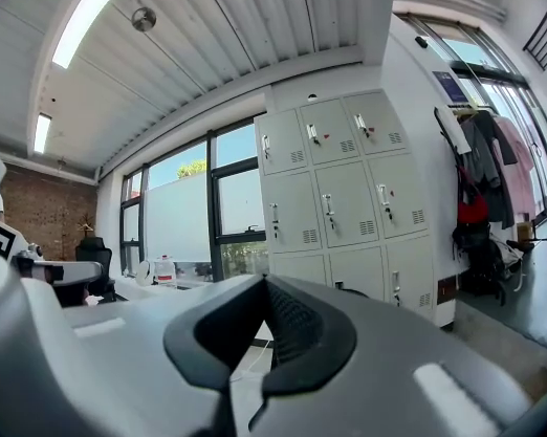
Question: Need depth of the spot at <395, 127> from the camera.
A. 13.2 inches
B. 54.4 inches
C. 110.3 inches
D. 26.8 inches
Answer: D

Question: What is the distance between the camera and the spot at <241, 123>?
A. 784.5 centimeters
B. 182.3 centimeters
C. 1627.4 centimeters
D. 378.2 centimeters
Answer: B

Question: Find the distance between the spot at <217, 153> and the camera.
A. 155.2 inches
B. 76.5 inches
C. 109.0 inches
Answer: B

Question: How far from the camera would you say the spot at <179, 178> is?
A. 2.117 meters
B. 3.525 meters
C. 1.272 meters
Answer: A

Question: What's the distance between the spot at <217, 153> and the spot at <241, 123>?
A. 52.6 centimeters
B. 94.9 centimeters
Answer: A

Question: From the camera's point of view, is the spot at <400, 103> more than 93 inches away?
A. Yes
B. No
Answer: B

